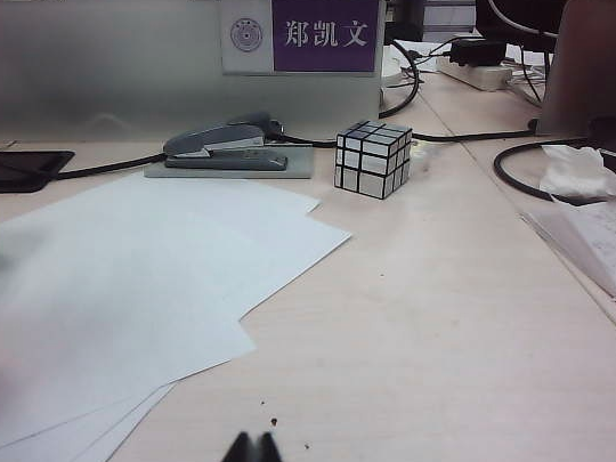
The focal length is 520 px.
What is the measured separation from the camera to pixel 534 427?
27.7cm

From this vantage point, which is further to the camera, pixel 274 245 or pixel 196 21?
pixel 196 21

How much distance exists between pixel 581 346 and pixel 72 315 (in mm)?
336

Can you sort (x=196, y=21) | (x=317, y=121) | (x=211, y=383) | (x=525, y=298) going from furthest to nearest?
(x=317, y=121)
(x=196, y=21)
(x=525, y=298)
(x=211, y=383)

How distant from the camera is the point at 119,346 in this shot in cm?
32.9

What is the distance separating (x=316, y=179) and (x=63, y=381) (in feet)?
1.076

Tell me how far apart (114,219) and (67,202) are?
0.219 feet

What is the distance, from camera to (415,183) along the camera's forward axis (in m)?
0.547

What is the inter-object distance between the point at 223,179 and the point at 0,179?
0.228 m

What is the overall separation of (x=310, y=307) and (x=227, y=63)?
0.362 metres

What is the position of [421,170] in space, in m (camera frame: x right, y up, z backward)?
(0.125, 0.067, -0.574)

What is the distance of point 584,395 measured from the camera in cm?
29.7

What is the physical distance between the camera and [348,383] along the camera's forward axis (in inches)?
11.91

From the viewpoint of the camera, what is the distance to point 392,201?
20.06 inches

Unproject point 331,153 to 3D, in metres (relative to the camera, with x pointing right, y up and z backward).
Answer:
(0.028, 0.093, -0.621)

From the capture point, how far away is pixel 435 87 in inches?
34.60

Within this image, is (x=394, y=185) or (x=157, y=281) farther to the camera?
(x=394, y=185)

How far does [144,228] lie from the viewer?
0.460m

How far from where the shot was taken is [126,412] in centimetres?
28.4

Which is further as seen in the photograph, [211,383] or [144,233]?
[144,233]

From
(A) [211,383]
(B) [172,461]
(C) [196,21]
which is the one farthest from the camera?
(C) [196,21]

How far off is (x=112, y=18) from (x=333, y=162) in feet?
0.977

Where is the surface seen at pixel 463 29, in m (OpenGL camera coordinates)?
(1.033, 1.340, -3.490)
